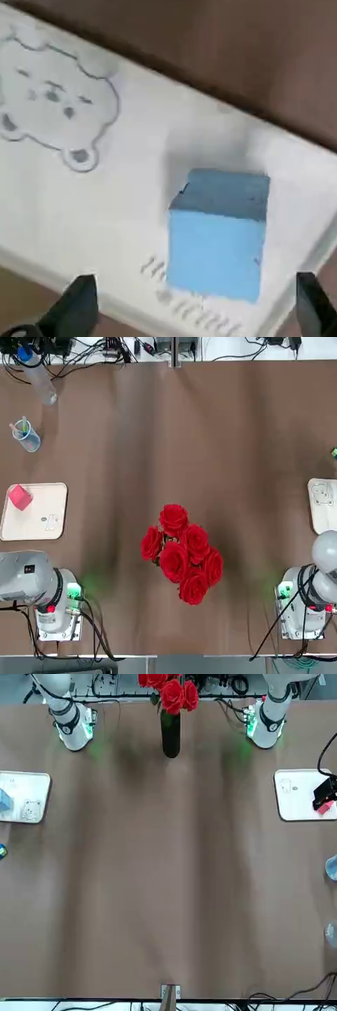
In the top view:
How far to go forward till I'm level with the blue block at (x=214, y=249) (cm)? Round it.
5 cm
